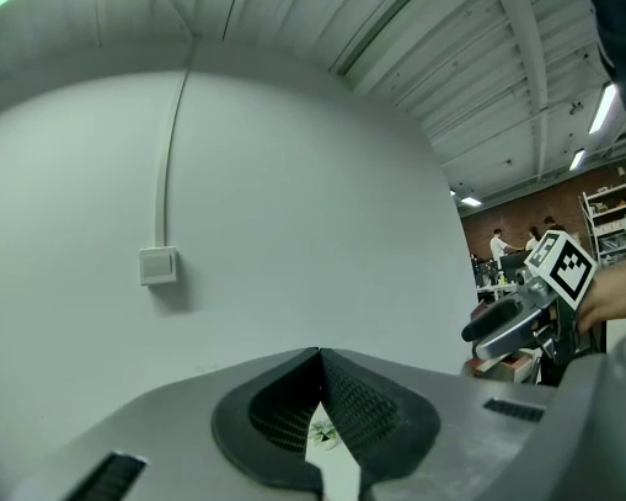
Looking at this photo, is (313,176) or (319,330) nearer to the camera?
(319,330)

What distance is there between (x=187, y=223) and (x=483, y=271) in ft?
14.01

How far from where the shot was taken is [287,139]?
0.70 meters

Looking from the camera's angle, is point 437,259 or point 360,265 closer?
point 360,265

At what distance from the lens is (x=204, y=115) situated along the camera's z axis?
0.56 m

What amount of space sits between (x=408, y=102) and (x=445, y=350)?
2.14 m

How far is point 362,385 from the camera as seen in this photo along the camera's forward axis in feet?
0.20

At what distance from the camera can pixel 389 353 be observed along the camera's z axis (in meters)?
0.68

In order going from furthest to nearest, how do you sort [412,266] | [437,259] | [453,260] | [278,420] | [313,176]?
[453,260] > [437,259] > [412,266] > [313,176] > [278,420]

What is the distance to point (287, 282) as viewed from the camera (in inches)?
21.95

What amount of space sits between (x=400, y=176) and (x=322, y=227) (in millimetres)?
728

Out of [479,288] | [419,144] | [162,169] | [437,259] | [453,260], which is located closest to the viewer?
[162,169]

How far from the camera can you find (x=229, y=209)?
0.53 metres

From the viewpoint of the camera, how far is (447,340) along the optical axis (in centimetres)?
91.5

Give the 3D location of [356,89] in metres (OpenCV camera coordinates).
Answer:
(0.296, -1.161, 1.078)

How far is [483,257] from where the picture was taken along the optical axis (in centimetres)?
443.0

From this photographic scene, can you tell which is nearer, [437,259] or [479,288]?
[437,259]

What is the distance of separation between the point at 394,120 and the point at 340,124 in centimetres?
76.6

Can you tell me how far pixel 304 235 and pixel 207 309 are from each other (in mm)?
372

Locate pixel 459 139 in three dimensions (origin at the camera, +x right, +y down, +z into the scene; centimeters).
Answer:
(202.0, -157.7, 196.2)

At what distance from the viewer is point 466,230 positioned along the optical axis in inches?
190.65

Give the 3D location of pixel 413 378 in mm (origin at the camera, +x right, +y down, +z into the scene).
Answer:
(40, 51, 58)

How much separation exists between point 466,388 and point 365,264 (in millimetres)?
701
